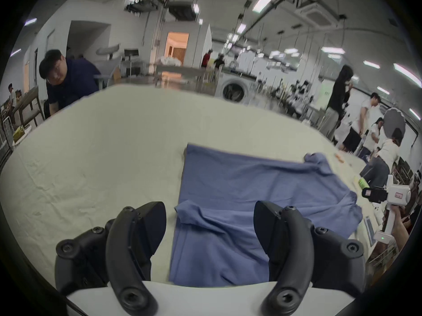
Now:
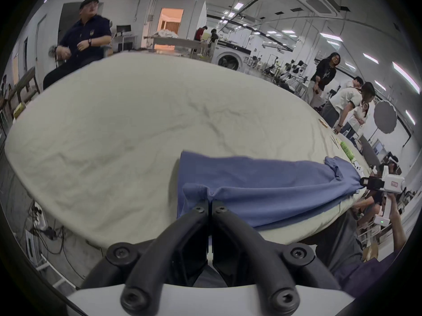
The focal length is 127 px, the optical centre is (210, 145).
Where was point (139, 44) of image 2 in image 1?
[147, 70]
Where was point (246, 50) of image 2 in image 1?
[251, 76]
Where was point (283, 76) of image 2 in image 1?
[289, 98]
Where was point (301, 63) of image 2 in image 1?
[306, 82]
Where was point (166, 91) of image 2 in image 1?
[139, 165]
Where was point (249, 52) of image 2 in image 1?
[254, 78]
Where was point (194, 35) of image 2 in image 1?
[199, 61]
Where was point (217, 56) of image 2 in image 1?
[222, 85]
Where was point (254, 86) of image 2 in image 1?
[263, 127]
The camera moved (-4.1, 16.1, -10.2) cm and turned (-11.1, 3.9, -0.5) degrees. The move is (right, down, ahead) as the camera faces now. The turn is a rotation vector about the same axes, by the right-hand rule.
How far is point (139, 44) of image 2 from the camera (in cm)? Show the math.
In image 1: (147, 70)
Lens distortion: too large to triangulate
Estimated depth ≈ 399.1 cm
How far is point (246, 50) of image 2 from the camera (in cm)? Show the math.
In image 1: (251, 76)
Lens distortion: too large to triangulate
Estimated depth ≈ 163.1 cm
